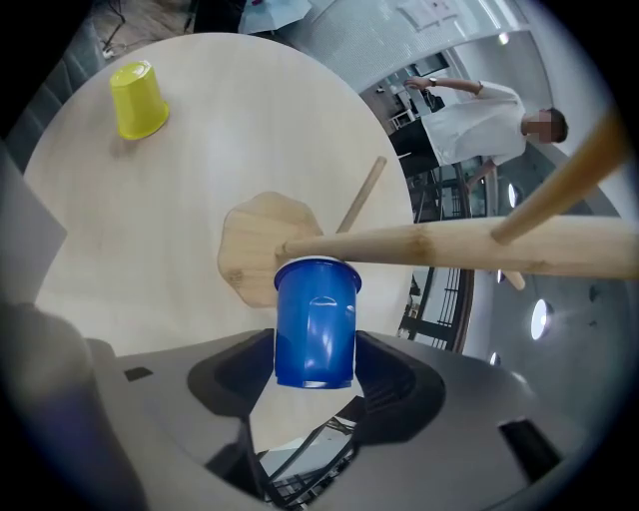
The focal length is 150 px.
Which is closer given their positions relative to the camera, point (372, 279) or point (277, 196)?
point (277, 196)

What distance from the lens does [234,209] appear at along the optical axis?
0.170 m

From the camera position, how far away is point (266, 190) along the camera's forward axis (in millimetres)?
195

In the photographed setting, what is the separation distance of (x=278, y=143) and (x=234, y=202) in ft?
0.397

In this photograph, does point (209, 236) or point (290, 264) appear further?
point (209, 236)

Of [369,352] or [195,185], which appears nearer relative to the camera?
[369,352]

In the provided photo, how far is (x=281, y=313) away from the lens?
95 millimetres

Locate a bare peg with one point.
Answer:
(358,204)

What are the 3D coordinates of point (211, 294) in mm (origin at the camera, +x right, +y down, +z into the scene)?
(-128, 45, 158)

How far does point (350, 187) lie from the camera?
0.979ft

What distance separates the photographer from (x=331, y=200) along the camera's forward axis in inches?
10.54

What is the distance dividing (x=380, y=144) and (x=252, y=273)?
1.680ft

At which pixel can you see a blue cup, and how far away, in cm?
[316,322], 8.3 cm

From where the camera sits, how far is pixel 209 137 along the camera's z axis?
0.140m

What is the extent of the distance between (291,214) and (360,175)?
221 mm

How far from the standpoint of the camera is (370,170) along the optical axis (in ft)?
1.130

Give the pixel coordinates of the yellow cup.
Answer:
(139,100)

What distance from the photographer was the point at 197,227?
0.480ft

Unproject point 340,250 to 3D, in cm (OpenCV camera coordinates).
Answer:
(1.7, -0.5, 10.3)

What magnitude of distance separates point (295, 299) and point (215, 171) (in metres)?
0.187
